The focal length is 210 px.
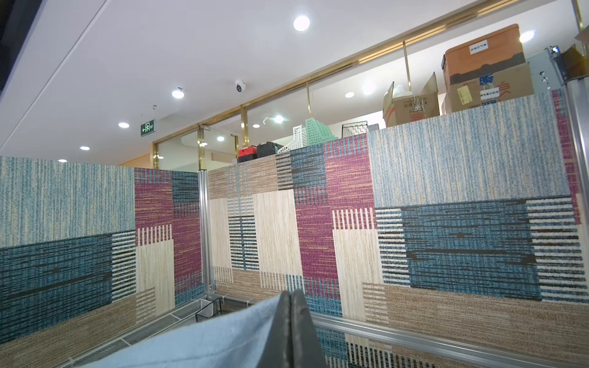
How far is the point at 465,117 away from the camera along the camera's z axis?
0.53 meters

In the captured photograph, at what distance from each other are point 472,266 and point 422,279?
0.392 ft

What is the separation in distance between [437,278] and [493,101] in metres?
1.25

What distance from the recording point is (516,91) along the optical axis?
1.17 metres

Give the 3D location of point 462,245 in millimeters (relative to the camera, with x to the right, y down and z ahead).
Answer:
(437, 151, 528)

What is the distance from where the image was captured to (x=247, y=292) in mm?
887

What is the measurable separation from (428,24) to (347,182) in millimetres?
1940

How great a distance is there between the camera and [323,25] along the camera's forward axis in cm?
167.8

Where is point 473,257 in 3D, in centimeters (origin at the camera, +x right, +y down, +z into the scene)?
(45.6, 17.6, 51.7)

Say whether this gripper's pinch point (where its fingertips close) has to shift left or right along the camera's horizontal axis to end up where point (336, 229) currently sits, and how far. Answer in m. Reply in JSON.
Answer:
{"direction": "right", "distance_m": 0.151}

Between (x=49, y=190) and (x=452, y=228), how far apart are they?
111.8 cm

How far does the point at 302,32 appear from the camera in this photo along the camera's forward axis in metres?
1.72

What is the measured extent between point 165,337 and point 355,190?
1.988ft

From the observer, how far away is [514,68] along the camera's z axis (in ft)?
3.84

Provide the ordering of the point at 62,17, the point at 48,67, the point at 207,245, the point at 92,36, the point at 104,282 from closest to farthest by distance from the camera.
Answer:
1. the point at 104,282
2. the point at 207,245
3. the point at 62,17
4. the point at 92,36
5. the point at 48,67

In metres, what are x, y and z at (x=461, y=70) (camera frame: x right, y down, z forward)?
(1.071, -0.658, 1.302)

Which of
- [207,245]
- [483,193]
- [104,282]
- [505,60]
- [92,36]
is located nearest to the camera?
[483,193]

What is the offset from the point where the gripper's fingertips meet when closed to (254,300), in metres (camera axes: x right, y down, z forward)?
(-0.148, 0.399, 0.748)

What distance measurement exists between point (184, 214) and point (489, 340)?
108.8 centimetres

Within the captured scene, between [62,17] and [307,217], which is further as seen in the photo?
[62,17]

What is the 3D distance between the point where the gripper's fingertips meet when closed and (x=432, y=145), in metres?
0.62

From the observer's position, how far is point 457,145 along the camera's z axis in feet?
1.75

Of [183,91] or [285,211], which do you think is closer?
[285,211]

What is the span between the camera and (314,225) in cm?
72.7

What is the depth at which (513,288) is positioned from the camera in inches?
18.97

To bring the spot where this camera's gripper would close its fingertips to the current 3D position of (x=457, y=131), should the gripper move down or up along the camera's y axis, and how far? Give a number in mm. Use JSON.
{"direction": "up", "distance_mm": 172}

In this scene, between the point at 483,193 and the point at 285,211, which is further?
the point at 285,211
